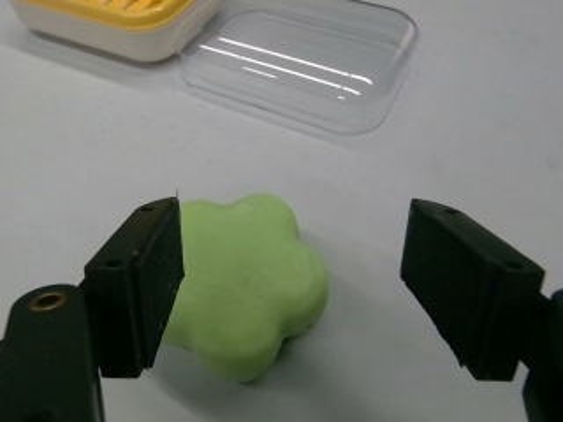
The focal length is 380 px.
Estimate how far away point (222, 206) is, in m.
0.141
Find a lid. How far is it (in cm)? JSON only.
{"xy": [301, 67], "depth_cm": 23.8}
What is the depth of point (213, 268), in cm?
12.4
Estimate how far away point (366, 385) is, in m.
0.136
